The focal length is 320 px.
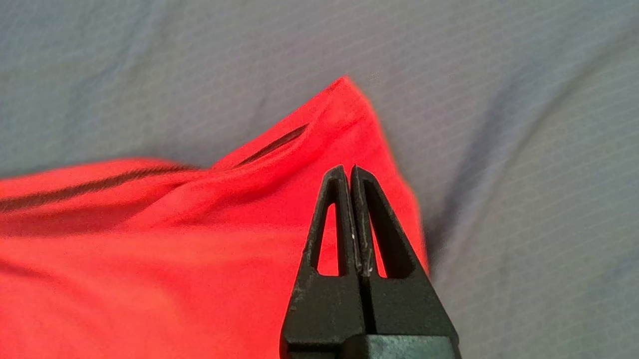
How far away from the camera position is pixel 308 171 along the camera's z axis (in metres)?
0.203

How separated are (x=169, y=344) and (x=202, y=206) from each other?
0.263 feet

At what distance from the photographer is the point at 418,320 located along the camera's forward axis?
0.251 feet

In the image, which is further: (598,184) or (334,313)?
(598,184)

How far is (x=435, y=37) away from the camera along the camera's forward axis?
215 millimetres

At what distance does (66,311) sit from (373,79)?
228 mm

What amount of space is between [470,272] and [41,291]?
0.257 meters

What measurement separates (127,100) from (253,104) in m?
0.082

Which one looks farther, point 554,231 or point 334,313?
point 554,231

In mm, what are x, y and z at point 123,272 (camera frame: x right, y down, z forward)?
(-108, 51, 173)

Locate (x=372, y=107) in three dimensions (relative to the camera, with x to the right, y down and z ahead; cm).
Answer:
(3.4, -4.8, 21.1)

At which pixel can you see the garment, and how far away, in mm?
(150, 249), 174 mm

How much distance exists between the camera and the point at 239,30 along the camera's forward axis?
0.212 metres

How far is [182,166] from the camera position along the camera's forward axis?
202 millimetres

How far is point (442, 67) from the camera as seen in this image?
213 millimetres

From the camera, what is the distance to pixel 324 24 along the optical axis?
0.214 metres

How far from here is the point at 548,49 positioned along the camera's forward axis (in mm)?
213
